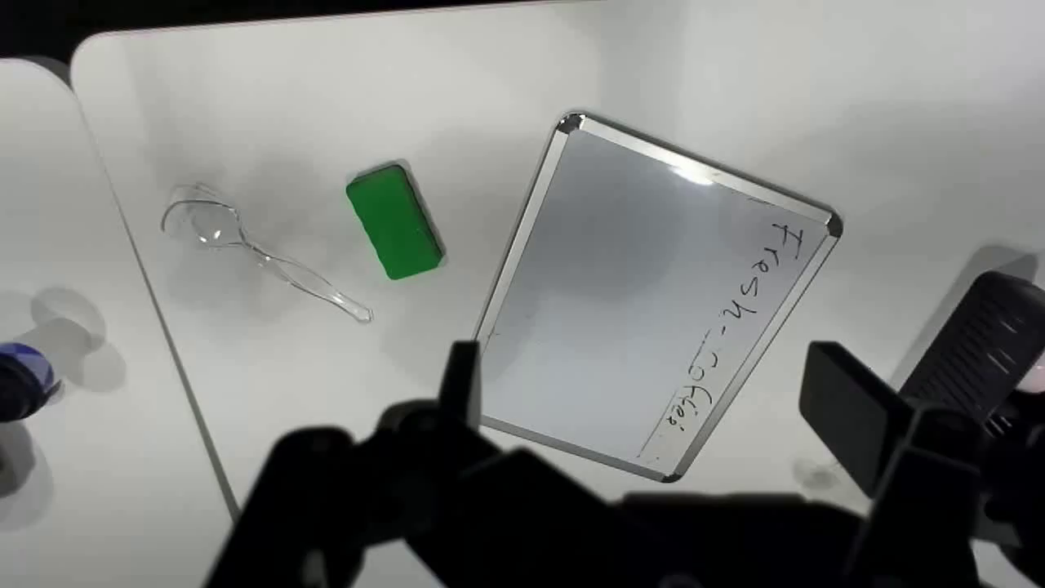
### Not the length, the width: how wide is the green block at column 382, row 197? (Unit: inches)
2.2

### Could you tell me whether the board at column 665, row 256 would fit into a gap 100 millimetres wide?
no

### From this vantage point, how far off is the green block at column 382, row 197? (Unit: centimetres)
55.0

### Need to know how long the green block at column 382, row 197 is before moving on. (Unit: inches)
4.1

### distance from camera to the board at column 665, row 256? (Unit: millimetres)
574

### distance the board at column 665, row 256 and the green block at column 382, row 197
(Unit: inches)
10.7

